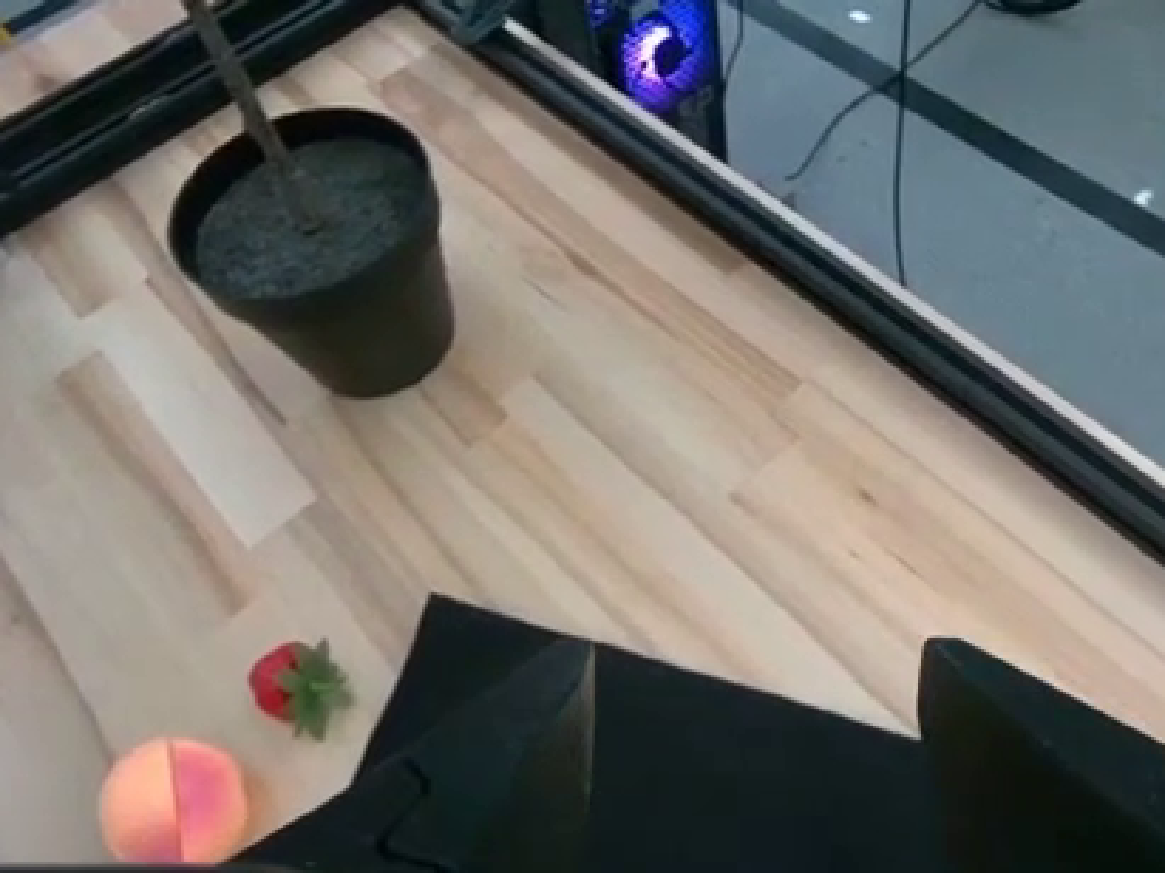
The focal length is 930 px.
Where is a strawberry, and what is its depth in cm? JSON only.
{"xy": [299, 690], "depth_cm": 37.8}
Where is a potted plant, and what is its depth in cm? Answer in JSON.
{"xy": [304, 216], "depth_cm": 42.3}
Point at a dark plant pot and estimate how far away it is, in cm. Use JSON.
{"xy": [361, 327], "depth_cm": 42.0}
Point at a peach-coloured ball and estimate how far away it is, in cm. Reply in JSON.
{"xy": [171, 795], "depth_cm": 34.2}
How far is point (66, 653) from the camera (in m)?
0.425
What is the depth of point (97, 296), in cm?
53.6
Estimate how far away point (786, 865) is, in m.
0.351
